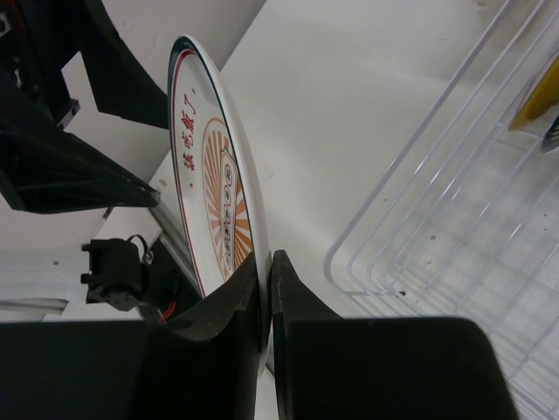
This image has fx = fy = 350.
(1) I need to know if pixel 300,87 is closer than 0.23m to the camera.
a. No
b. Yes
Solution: a
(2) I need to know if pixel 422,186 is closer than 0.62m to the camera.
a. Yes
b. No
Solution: a
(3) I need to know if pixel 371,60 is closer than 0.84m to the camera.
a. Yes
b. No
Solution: a
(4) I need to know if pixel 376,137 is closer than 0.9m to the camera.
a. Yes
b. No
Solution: a
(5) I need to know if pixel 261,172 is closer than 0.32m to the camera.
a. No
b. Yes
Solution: a
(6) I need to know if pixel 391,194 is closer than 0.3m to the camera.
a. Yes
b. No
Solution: b
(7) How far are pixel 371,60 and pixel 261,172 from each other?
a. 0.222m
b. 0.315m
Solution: a
